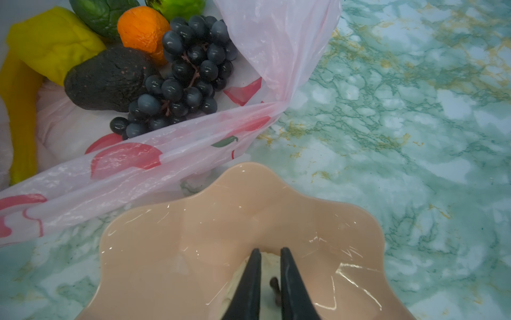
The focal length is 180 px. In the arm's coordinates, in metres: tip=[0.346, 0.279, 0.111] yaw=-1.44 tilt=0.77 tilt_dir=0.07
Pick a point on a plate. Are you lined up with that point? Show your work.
Plate: at (193, 235)
Going straight down, the gripper lands at: (261, 242)
Error right in the image ≈ -0.058 m
Error up in the image ≈ 0.006 m
Image right, in the arm's axes = (cos(yaw), sin(yaw)) = (cos(-1.44), sin(-1.44)) = (0.130, -0.991)
Image up, in the arm's axes = (-sin(yaw), cos(yaw)) = (0.991, 0.130)
Move = error right · image right + error up · image up = -0.058 · (0.130, -0.991) + 0.006 · (0.991, 0.130) = (-0.002, 0.058) m
Goal = tip + move = (0.346, 0.279) + (-0.002, 0.058) = (0.344, 0.337) m
Distance to move = √((-0.002)² + 0.058²) = 0.058 m
Lined up (within 0.02 m)? 0.058 ≥ 0.02, so no
